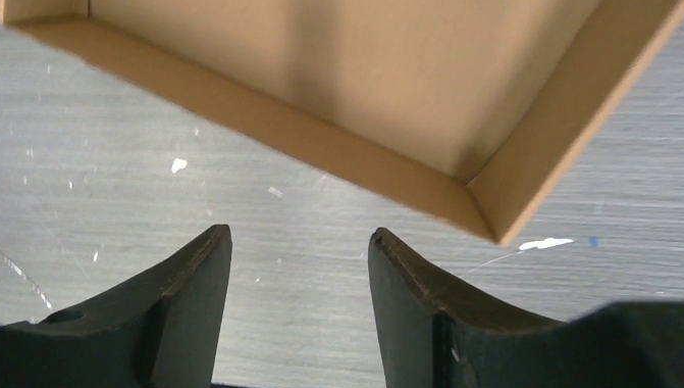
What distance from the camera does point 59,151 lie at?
277 mm

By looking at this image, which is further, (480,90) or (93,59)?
(480,90)

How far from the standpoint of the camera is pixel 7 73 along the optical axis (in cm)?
25.6

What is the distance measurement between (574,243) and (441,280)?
0.218 metres

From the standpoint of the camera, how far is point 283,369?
0.344 m

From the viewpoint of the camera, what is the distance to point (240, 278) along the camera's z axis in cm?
31.0

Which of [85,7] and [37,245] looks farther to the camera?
[37,245]

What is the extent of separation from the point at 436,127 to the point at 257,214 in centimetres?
12.5

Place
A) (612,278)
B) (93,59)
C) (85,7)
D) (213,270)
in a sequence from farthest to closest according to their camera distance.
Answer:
(612,278) → (85,7) → (93,59) → (213,270)

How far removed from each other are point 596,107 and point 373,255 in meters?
0.119

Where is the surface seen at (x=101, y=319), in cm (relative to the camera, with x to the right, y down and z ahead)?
(-4.0, 2.1, 7.0)

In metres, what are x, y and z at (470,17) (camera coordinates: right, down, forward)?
(0.066, -0.090, 0.229)

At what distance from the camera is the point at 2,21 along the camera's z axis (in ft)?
0.603

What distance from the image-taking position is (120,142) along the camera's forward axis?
0.272 m

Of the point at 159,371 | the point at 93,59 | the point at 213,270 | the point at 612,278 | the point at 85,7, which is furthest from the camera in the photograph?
the point at 612,278

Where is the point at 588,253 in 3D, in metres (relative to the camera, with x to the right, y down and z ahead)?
(0.151, 0.036, 0.283)

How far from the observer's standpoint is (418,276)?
3.96 inches

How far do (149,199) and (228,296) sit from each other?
90 millimetres

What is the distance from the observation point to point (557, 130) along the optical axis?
0.208 metres

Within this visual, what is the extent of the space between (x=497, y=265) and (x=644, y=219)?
0.086m

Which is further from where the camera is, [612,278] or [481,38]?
[612,278]

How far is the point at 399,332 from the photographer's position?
104 mm

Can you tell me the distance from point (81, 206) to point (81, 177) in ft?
0.076
